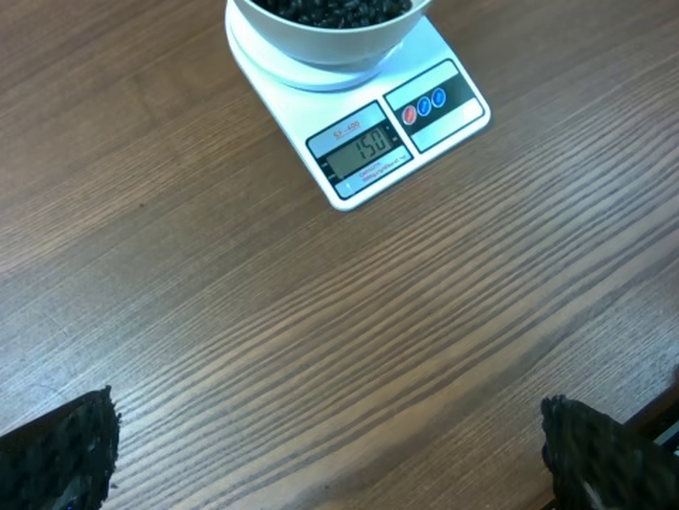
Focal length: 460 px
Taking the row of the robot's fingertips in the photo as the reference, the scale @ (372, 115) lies above it.
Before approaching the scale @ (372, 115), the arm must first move 1 inch to the right and 1 inch up.
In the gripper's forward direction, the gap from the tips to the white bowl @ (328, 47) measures 10 inches.
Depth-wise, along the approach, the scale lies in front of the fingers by 12 inches.
